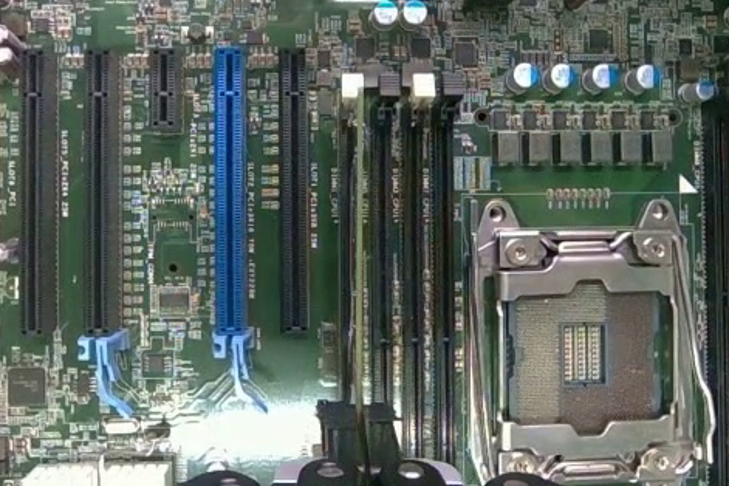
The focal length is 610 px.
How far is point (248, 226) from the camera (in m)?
0.200
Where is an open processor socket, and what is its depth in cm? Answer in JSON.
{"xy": [587, 344], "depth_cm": 20.1}
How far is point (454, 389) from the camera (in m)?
0.200
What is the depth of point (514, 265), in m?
0.199
